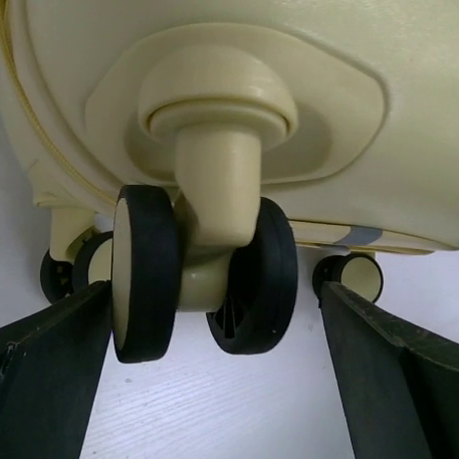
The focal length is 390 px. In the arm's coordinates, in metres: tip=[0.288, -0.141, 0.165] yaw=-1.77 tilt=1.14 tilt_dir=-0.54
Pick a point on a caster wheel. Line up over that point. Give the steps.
Caster wheel: pixel (146, 253)
Going straight down, the gripper lands at: (217, 289)
Error right in the picture: about -0.044 m
Error up in the picture: about 0.007 m
Picture right, in the arm's axes = (cos(yaw), sin(yaw)) = (cos(-1.77), sin(-1.77)) = (-0.198, -0.980)
Picture up, in the arm's axes = (-sin(yaw), cos(yaw)) = (0.980, -0.198)
Move = error right * picture right + error up * picture up = -0.044 * (-0.198, -0.980) + 0.007 * (0.980, -0.198) = (0.016, 0.042) m
Goal = tip + move = (0.288, -0.141) + (0.016, 0.042) = (0.304, -0.099) m
Length of the move = sqrt(0.016^2 + 0.042^2) = 0.045 m
Lined up to begin with (within 0.02 m)? 0.045 >= 0.02, so no
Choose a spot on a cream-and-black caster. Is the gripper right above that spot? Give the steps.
Cream-and-black caster: pixel (358, 271)
Going straight down, the gripper lands at: (217, 289)
Error right in the picture: about 0.239 m
Error up in the picture: about 0.023 m
Picture right, in the arm's axes = (cos(yaw), sin(yaw)) = (cos(-1.77), sin(-1.77)) = (-0.198, -0.980)
Picture up, in the arm's axes = (-sin(yaw), cos(yaw)) = (0.980, -0.198)
Move = error right * picture right + error up * picture up = 0.239 * (-0.198, -0.980) + 0.023 * (0.980, -0.198) = (-0.025, -0.239) m
Goal = tip + move = (0.288, -0.141) + (-0.025, -0.239) = (0.263, -0.380) m
Length of the move = sqrt((-0.025)^2 + (-0.239)^2) = 0.240 m
Lined up (within 0.02 m)? 0.240 >= 0.02, so no
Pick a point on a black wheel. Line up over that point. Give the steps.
Black wheel: pixel (56, 286)
Going straight down, the gripper lands at: (217, 289)
Error right in the picture: about -0.029 m
Error up in the picture: about 0.005 m
Picture right, in the arm's axes = (cos(yaw), sin(yaw)) = (cos(-1.77), sin(-1.77)) = (-0.198, -0.980)
Picture up, in the arm's axes = (-sin(yaw), cos(yaw)) = (0.980, -0.198)
Move = error right * picture right + error up * picture up = -0.029 * (-0.198, -0.980) + 0.005 * (0.980, -0.198) = (0.011, 0.027) m
Goal = tip + move = (0.288, -0.141) + (0.011, 0.027) = (0.299, -0.114) m
Length of the move = sqrt(0.011^2 + 0.027^2) = 0.029 m
Lined up to begin with (within 0.02 m)? 0.029 >= 0.02, so no
